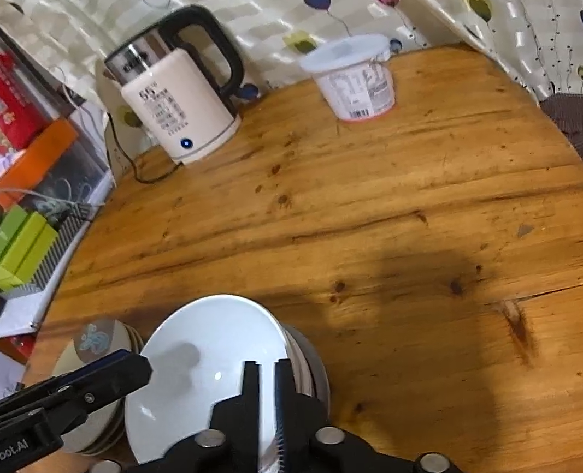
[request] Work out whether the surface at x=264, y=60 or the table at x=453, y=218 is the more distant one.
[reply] The surface at x=264, y=60, by depth.
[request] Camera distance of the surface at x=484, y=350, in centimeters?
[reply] 17.8 cm, roughly.
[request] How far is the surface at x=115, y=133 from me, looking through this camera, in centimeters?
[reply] Roughly 62.9 cm.
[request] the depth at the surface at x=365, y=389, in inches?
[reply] The camera is 7.7 in from the surface at x=365, y=389.
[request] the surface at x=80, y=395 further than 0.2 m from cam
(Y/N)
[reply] N
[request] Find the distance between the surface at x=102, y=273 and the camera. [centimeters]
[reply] I'd say 44.5 cm.
